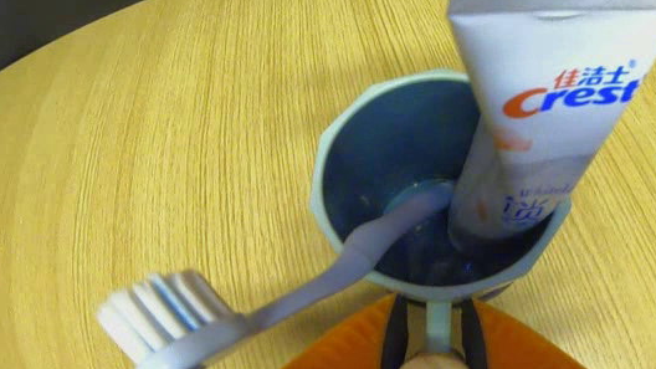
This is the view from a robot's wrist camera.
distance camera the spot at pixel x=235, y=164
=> approximately 0.302 m
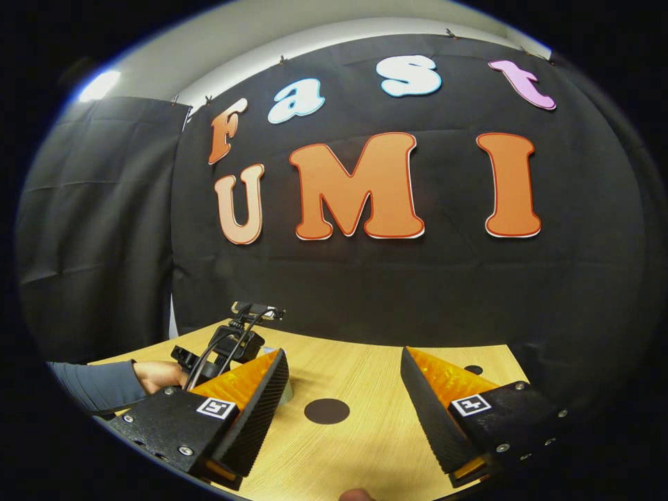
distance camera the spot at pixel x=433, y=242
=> approximately 0.474 m
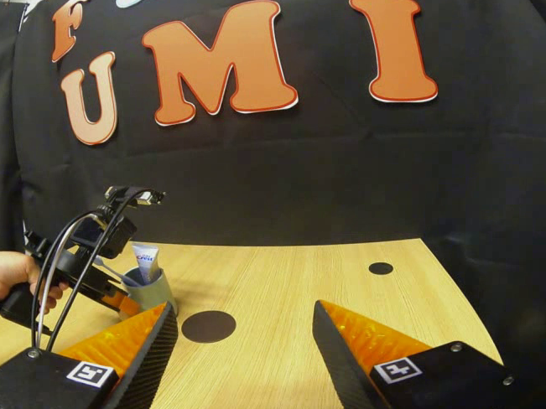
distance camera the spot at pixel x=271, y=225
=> approximately 0.648 m
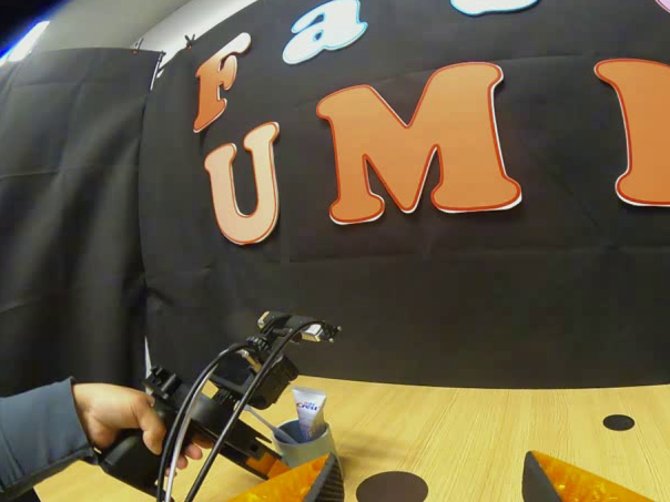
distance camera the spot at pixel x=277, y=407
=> approximately 0.629 m
